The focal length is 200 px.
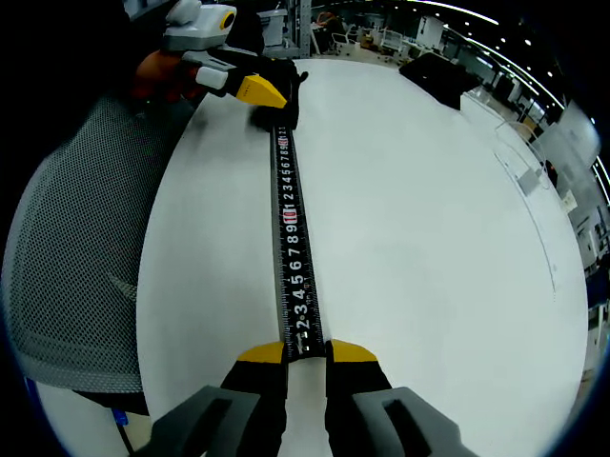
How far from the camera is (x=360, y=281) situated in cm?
14.3

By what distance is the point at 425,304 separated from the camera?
133 millimetres

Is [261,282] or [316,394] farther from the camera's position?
[261,282]

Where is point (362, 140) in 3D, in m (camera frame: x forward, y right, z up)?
(0.212, 0.066, 0.120)

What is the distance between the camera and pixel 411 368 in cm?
11.3

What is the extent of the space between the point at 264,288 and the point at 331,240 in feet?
0.205

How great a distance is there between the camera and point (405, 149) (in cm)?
20.6

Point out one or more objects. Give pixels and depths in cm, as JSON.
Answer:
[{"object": "blade", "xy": [289, 229], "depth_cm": 15.2}]

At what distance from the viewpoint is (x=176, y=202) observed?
175 mm

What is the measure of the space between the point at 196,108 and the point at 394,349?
18.10 inches

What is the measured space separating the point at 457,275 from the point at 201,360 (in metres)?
0.221

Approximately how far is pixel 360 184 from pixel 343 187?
0.059 ft

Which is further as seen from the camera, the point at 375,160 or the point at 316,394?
the point at 375,160

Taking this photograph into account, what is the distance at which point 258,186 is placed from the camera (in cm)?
18.1

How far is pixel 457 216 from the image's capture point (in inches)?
6.53

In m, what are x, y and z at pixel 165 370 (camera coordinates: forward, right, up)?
(0.108, -0.114, -0.105)

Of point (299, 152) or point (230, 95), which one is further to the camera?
point (230, 95)

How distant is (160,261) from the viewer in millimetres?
147
